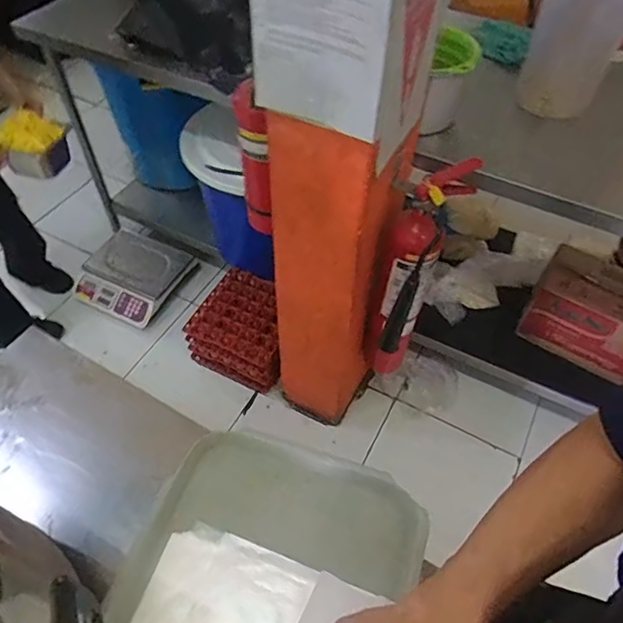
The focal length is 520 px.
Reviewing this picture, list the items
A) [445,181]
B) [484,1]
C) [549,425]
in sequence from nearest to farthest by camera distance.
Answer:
[445,181], [549,425], [484,1]

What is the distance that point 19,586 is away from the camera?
18.74 inches

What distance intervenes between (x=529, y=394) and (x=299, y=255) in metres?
0.899

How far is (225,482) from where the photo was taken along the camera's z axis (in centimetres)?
62.5

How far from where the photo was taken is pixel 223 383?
1683mm

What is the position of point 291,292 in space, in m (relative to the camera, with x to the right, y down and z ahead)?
(-0.046, -0.045, 1.215)

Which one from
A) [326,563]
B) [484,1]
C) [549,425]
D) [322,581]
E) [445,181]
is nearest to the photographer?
[322,581]

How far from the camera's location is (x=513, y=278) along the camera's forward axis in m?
1.657

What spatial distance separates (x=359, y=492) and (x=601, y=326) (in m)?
1.091

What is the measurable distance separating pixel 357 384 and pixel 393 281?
0.410 meters

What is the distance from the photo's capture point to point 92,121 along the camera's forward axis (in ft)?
7.659

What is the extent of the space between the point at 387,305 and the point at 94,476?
74.8 cm

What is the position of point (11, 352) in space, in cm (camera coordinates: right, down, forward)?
(-42.7, 5.8, 73.9)

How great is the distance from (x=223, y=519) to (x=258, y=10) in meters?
0.684

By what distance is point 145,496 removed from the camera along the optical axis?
24.71 inches

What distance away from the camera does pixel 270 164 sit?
37.99 inches

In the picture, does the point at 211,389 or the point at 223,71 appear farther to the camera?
the point at 211,389

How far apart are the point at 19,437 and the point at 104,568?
21.5 cm

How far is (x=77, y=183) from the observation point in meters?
1.930

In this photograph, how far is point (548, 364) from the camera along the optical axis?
1637mm

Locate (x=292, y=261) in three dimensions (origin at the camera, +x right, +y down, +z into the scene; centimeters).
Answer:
(-4.2, -11.1, 114.2)

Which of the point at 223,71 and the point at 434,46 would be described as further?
the point at 223,71
